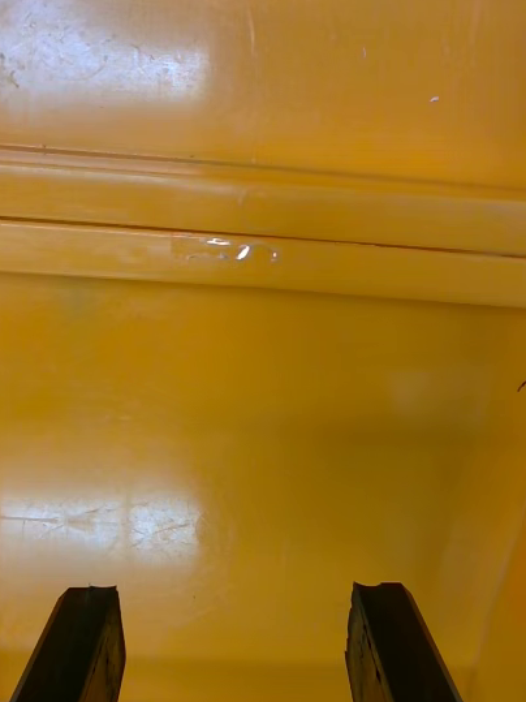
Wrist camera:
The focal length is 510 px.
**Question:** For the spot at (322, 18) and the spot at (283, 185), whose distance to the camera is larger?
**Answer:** the spot at (322, 18)

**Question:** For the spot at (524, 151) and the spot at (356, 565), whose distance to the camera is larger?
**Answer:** the spot at (356, 565)

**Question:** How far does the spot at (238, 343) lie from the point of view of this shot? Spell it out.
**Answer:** twenty-three centimetres

